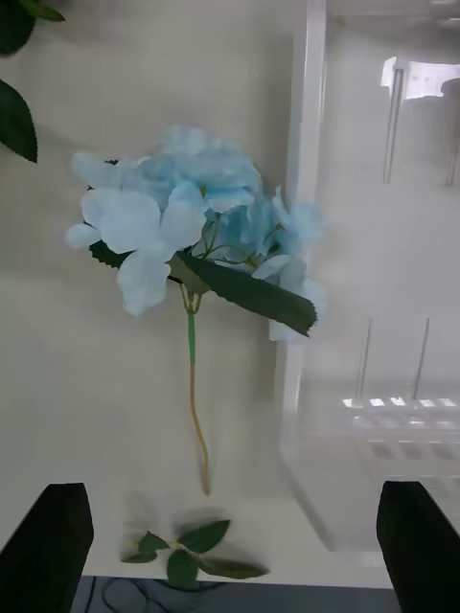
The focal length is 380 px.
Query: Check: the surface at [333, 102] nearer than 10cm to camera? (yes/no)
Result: no
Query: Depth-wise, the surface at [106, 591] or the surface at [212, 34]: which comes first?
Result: the surface at [212, 34]
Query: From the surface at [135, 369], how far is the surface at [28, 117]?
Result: 21.1cm
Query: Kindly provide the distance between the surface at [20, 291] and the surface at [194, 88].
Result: 21.0cm
